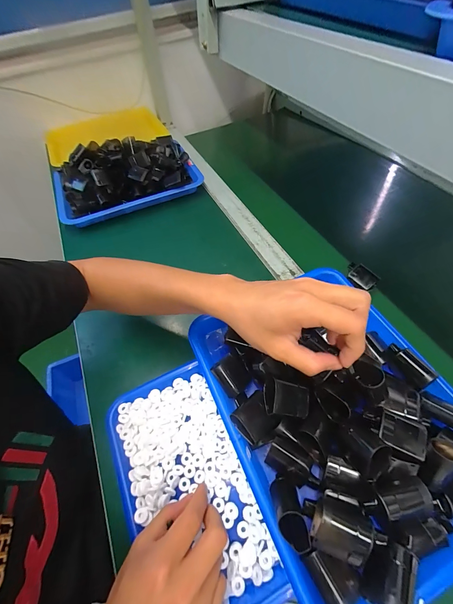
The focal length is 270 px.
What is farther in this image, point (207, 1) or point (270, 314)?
point (207, 1)

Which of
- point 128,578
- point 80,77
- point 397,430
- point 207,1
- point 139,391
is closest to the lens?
point 128,578

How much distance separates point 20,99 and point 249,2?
0.678 meters

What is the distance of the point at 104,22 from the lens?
0.739 m

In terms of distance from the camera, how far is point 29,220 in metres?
1.080

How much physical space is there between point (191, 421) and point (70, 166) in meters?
0.654

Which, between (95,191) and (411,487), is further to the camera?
(95,191)

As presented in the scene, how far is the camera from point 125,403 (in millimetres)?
350

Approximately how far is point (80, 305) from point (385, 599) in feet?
1.297

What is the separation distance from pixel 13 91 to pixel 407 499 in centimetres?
114.6

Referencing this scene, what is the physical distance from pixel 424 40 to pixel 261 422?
1.418 feet

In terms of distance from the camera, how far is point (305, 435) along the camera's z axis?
288mm

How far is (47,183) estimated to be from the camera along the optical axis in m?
0.975

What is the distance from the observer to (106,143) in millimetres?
676

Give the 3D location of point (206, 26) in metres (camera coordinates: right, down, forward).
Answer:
(-0.036, -0.496, 0.488)

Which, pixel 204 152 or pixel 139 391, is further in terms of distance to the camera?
pixel 204 152

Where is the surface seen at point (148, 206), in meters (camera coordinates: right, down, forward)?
(-0.182, -0.223, 0.632)

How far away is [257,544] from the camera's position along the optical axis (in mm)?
272

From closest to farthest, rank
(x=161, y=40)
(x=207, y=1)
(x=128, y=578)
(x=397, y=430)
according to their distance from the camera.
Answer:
(x=128, y=578) → (x=397, y=430) → (x=207, y=1) → (x=161, y=40)

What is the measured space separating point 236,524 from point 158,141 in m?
0.819

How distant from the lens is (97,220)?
1.968ft

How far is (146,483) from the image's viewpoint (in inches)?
11.72

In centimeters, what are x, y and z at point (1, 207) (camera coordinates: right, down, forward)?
(-84.2, -35.3, 101.1)
